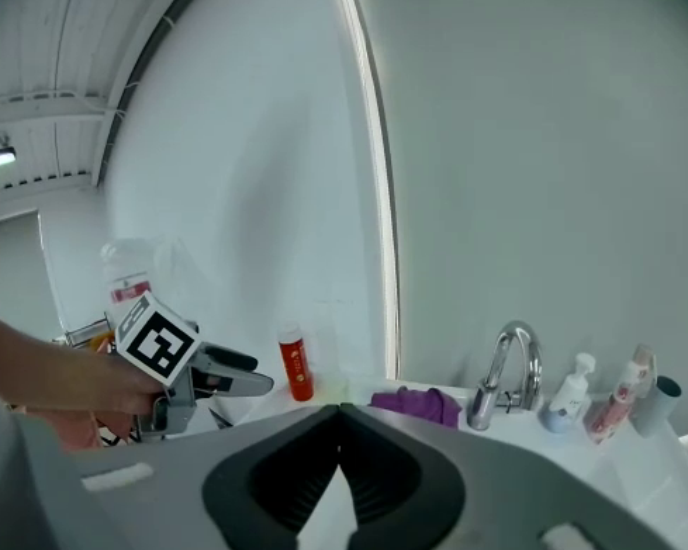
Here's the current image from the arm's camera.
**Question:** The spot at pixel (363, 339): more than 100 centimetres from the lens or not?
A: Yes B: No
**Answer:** B

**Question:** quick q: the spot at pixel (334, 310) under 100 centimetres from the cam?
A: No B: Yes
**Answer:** B

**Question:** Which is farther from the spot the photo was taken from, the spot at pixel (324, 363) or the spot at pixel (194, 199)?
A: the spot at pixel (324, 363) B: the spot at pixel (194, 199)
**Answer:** B

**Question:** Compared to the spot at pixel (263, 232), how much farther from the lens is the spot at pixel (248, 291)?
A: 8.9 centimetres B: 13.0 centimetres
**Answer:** A

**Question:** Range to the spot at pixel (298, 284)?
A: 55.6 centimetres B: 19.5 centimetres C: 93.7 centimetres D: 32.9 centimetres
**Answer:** A

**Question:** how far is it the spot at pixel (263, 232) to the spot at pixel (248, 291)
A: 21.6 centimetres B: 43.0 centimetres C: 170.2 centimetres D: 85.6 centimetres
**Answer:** A

